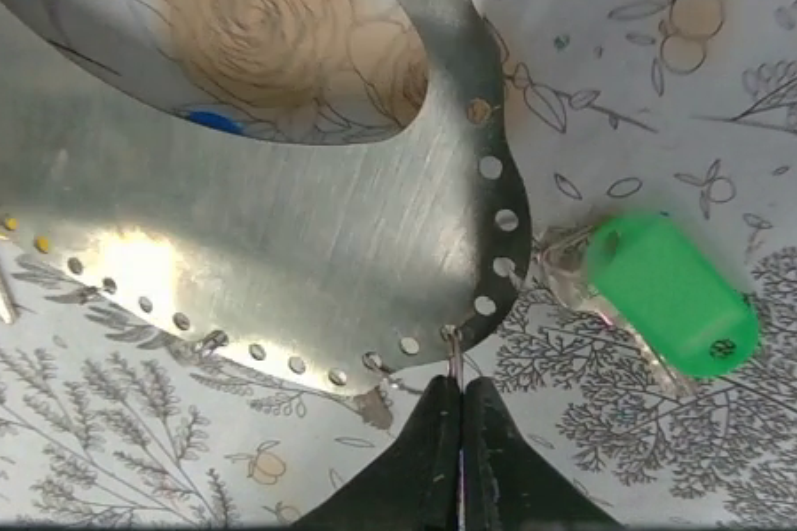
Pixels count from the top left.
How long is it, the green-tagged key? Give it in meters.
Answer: approx. 0.046 metres
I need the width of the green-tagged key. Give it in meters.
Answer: approx. 0.021 metres
